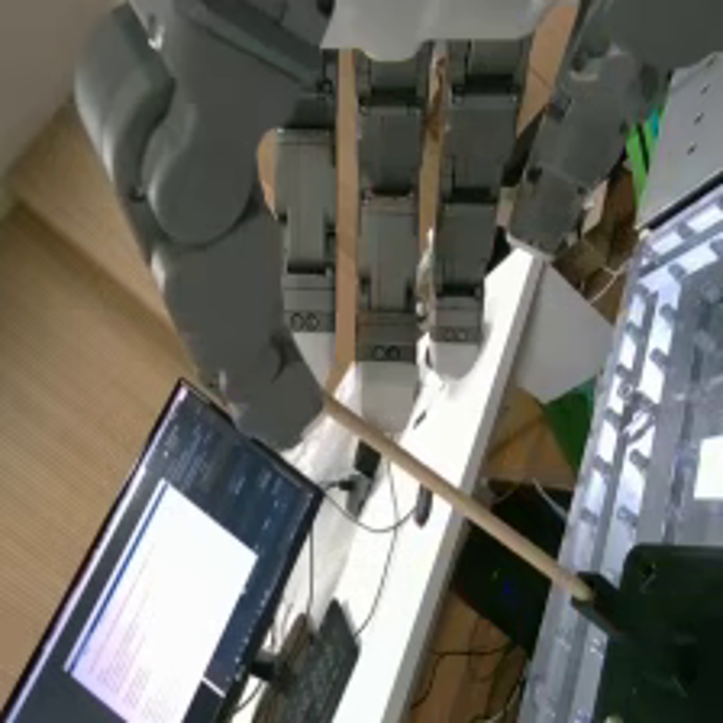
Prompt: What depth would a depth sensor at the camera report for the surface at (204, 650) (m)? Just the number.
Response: 0.764

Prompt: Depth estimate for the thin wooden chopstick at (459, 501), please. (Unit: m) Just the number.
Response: 0.158

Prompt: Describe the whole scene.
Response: A mechanical hand reaches down from the top of the view, with a thin wooden rod running from near its thumb to a black part at the right. Below are a lit monitor, a dark keyboard and loose cables on a desk. A clear, brightly lit structure stands on the right, and the floor looks like wood.

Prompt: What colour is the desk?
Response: The desk is white.

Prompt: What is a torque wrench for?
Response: It tightens a bolt or nut to a set amount of turning force.

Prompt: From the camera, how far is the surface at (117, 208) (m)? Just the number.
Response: 2.339

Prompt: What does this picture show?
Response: A grey robotic hand is seen from its wrist above a cluttered workspace with a desk and a computer screen.

